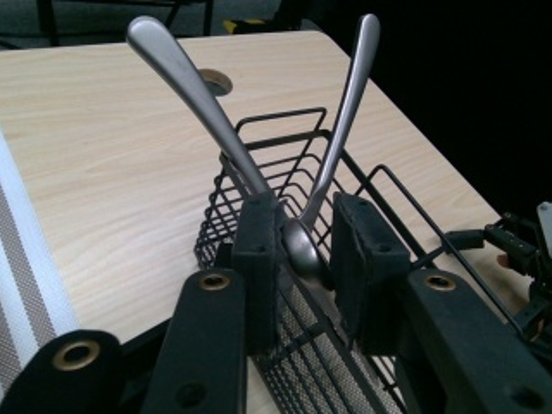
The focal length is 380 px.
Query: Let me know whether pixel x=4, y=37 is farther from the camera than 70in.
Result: no
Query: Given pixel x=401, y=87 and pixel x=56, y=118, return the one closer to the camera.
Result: Pixel x=56, y=118 is the nearer one.
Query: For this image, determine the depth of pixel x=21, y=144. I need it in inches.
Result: 12.3in.
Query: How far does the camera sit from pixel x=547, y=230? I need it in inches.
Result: Depth: 10.9in.
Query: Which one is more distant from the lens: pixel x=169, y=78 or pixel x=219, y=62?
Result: That would be pixel x=219, y=62.
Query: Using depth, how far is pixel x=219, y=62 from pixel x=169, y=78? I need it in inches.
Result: Around 12.4in.
